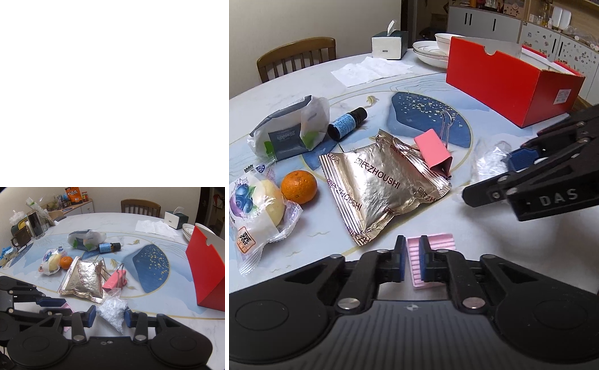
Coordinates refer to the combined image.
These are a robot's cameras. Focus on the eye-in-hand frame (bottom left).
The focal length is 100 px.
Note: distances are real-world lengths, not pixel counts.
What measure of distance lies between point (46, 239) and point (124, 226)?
1.263ft

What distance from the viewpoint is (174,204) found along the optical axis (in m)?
0.763

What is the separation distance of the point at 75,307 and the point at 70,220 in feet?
2.014

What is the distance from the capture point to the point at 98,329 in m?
0.168

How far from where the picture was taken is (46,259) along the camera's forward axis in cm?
24.1

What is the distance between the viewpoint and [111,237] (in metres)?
0.351

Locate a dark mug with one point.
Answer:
(21, 237)

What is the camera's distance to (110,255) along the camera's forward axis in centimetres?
28.6

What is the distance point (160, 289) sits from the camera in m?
0.208

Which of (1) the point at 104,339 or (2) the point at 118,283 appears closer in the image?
(1) the point at 104,339

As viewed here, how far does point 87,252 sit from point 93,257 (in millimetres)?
34

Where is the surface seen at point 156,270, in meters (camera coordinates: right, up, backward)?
(0.115, 0.032, -0.241)

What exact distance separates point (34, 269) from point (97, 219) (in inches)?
16.65

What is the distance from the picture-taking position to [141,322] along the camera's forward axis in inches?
3.27

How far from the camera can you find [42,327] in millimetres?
59

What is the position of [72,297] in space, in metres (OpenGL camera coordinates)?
(-0.079, -0.031, -0.209)

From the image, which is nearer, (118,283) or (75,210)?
(118,283)

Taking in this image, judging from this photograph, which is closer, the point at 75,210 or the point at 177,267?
the point at 177,267
